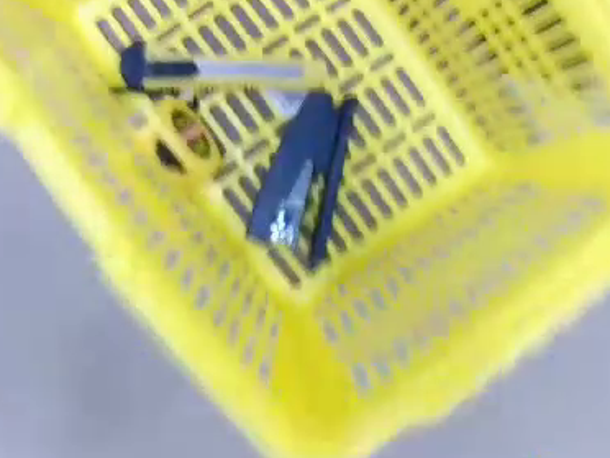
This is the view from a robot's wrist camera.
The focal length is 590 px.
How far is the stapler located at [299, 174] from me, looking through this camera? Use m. Approximately 0.395 m
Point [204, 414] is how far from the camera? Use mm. Approximately 432 mm
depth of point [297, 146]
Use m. Approximately 0.392 m
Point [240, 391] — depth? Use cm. Approximately 23.9 cm
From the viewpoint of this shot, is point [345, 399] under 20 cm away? No
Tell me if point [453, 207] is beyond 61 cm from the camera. No
